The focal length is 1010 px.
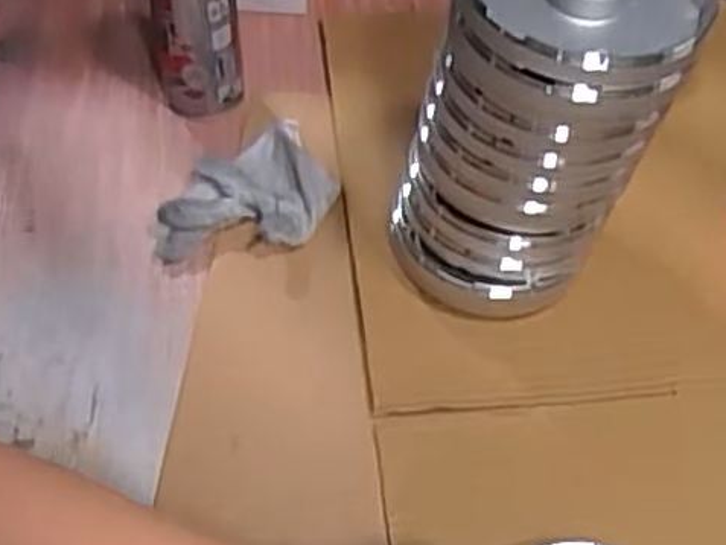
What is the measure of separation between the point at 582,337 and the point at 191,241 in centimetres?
27.6

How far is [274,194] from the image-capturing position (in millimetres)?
721

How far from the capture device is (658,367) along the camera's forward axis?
0.650 meters

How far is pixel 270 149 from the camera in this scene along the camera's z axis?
0.740 m

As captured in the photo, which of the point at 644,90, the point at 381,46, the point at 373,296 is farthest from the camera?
the point at 381,46

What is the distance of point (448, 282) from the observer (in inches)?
26.52

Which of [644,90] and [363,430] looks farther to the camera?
[363,430]

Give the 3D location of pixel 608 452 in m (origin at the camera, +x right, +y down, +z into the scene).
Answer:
(0.153, 0.113, 0.622)

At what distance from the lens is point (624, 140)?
558 millimetres

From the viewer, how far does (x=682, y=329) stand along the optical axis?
668 millimetres

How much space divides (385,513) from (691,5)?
337 millimetres

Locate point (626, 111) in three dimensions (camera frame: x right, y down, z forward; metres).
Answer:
(0.137, -0.083, 0.523)

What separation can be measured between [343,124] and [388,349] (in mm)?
191

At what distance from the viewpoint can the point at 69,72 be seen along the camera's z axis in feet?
2.703

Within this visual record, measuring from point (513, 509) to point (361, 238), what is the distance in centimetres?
22.5

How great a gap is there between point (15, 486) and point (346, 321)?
0.312 metres

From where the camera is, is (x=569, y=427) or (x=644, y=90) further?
(x=569, y=427)

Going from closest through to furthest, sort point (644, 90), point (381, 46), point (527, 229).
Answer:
point (644, 90), point (527, 229), point (381, 46)

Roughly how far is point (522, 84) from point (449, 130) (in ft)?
0.288

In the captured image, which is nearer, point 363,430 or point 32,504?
point 32,504

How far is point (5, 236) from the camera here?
719mm

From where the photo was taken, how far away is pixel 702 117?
782 mm

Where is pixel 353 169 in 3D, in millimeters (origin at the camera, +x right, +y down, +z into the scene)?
(-6, -75, 747)
